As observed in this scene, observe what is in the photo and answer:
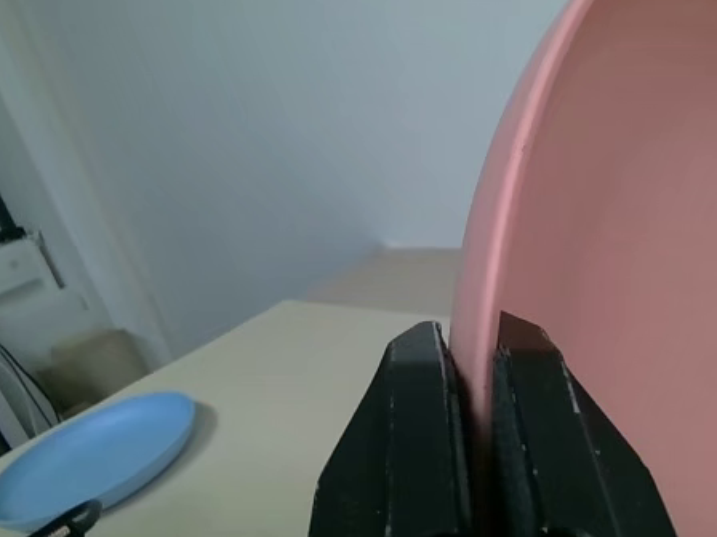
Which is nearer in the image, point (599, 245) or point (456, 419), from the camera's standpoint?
point (456, 419)

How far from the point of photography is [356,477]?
2.51 inches

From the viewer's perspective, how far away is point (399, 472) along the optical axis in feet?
0.203

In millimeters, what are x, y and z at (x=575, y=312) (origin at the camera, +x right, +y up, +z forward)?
(43, -9, 122)

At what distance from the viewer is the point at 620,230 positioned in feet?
0.433

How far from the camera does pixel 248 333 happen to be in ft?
2.699

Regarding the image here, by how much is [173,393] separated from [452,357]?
639 mm

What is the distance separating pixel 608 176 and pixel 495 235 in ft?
0.216

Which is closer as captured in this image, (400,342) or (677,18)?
(400,342)

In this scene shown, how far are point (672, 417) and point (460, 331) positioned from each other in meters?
0.092

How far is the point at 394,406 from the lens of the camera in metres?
0.068

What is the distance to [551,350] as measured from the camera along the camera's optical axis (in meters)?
0.073

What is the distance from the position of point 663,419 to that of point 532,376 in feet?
0.291

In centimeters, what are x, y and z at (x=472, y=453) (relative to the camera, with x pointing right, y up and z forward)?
(1.4, -2.2, 7.4)

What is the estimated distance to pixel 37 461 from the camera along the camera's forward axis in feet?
2.082

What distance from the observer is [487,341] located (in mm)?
74

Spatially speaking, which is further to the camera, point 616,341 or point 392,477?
point 616,341

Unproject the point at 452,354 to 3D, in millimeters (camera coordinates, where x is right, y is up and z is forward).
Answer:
(12, -11, 80)

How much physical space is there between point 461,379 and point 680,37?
102 mm

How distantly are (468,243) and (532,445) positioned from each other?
2.9cm

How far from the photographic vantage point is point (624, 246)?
133 millimetres
